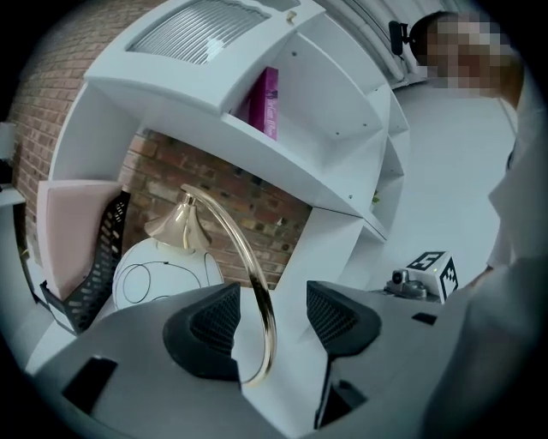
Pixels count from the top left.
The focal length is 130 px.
Tell me the distance from the viewpoint to pixel (162, 148). Roughly is fine. Reply in plain English.
I'd say 33 cm.
Looking at this photo, what's the depth of pixel (263, 123)? Roughly is fine. Reply in plain English.
That's 25 cm.
What's the distance from my viewpoint to pixel (202, 215)? Roughly is fine. Reply in plain English.
The camera is 44 cm from pixel (202, 215).
Less than 68 cm from the camera: is that where pixel (162, 199) is? (Y/N)
Y.
Which is at less depth: pixel (322, 217) or pixel (305, 192)? Reply in plain English.
Pixel (305, 192), by the look of it.
Compute the norm of the vector from pixel (162, 148) to pixel (170, 159). Roughly is fine. Reply in plain English.
About 5 cm, straight-line.
Along the viewing direction, how far away is pixel (170, 159)? Roughly is fine. Reply in plain English.
35 cm.
Measure the straight-line distance from pixel (162, 199) to pixel (322, 217). Roughly is fine. Reply in plain English.
Somewhere around 59 cm.
